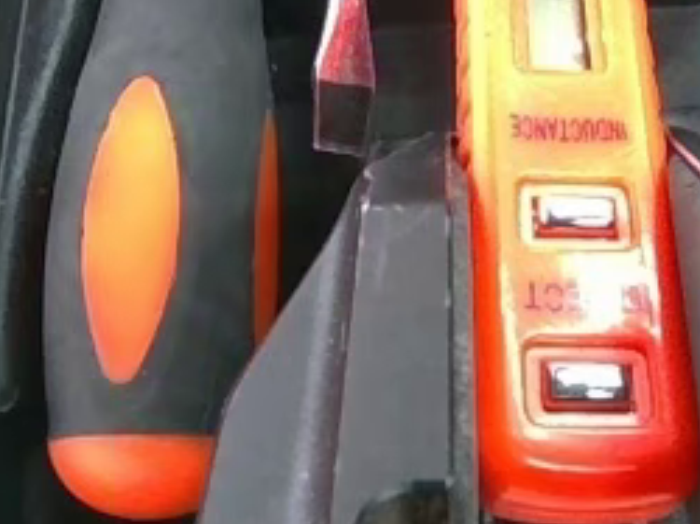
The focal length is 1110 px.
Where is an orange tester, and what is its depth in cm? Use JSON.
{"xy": [583, 362], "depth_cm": 7.9}
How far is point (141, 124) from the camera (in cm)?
12.0
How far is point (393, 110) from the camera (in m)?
0.134
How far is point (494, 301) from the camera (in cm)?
8.2
